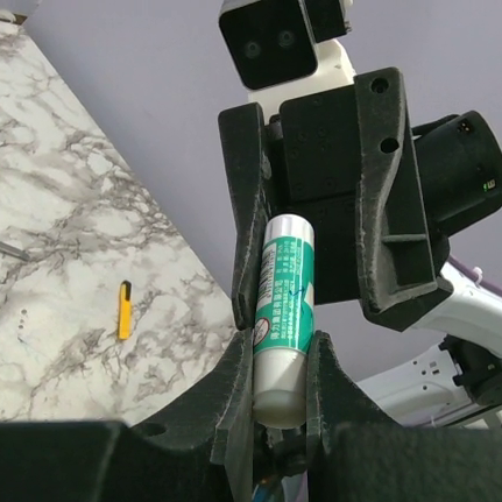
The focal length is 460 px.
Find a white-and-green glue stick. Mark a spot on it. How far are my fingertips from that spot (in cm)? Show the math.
Where the fingertips would meet: at (284, 343), depth ≈ 14.9 cm
White-and-green glue stick: at (283, 291), depth ≈ 14.7 cm
Forward = object depth − fingertip depth = 14.7 − 14.9 = -0.2 cm
Right of the fingertips ≈ 0.0 cm
Down from the fingertips ≈ -1.7 cm
Total distance = √(forward² + right² + down²) = √((-0.2)² + 0.0² + (-1.7)²) = 1.7 cm
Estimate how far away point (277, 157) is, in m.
0.220
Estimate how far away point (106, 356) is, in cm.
56.5
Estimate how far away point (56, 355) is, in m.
0.510
